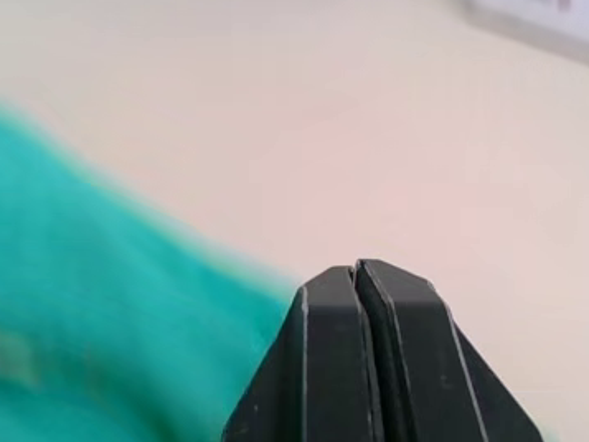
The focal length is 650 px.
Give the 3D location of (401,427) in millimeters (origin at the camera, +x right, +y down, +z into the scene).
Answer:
(10, 20, 61)

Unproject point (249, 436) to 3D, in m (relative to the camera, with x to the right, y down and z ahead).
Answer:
(-0.004, 0.021, 0.063)

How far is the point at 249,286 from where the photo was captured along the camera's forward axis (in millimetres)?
171

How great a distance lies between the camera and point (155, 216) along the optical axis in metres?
0.200

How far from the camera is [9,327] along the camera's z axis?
14.2 centimetres

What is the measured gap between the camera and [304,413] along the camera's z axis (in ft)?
0.198

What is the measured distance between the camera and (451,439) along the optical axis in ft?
0.194

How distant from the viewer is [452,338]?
0.071 m

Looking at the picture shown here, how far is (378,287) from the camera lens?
0.079 metres

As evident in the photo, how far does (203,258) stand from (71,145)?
0.267ft

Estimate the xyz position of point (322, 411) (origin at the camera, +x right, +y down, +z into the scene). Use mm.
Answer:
(3, 18, 61)

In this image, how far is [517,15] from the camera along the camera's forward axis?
56.1 cm

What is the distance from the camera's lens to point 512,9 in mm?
563
